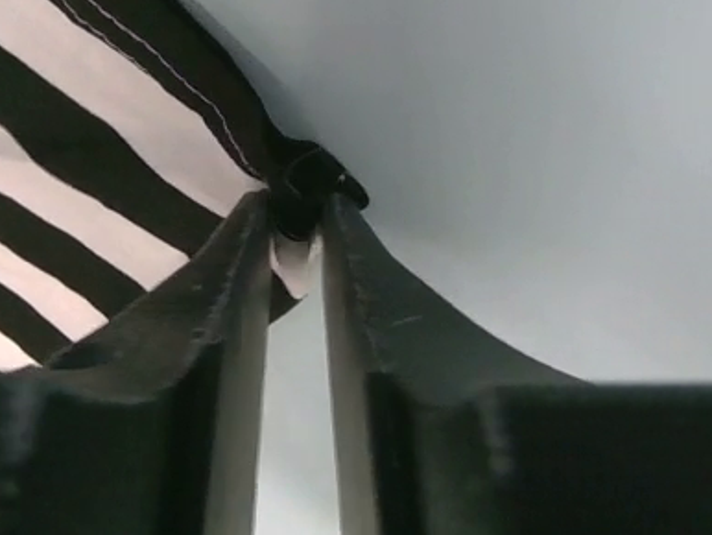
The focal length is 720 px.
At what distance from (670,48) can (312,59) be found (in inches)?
2.63

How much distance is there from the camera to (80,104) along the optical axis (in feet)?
0.544

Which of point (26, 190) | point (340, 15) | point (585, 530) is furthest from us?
point (26, 190)

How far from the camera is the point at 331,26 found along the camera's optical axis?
142 millimetres

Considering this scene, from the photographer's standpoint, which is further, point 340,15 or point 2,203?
point 2,203

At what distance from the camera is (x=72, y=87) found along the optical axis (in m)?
0.164

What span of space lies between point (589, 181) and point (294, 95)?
0.062 m

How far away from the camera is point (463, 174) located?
0.150 metres

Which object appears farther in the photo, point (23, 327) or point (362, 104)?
point (23, 327)

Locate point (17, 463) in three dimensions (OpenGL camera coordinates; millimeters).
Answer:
(-18, -11, -38)

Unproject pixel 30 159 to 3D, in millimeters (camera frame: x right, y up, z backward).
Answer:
(-84, 27, -177)

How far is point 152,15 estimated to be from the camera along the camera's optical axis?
0.148m

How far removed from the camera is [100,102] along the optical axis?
0.538 ft

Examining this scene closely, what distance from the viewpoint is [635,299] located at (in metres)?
0.154

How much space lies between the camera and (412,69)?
14.2 centimetres

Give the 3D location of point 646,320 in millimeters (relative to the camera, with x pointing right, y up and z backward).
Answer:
(60, -11, -156)

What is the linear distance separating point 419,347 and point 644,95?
8.0cm

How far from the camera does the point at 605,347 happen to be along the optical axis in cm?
16.1

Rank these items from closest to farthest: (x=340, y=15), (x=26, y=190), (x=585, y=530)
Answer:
(x=585, y=530) → (x=340, y=15) → (x=26, y=190)

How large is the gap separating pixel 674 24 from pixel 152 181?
11.6 cm

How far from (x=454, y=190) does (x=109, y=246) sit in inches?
3.59

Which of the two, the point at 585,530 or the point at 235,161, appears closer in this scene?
the point at 585,530
